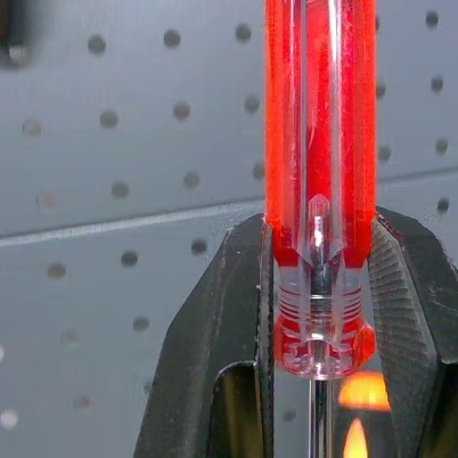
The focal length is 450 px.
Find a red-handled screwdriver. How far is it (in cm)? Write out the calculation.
Location: (319, 128)
Edges: (267, 199), (375, 199)
Size in the image = 375 - 267 = 108 px
True size ≈ 2.3 cm
Depth = focal length * true size / size in the image = 450 * 2.3 / 108 = 9.6 cm
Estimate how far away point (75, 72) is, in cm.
16.0
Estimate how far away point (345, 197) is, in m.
0.090
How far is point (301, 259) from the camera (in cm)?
9.3
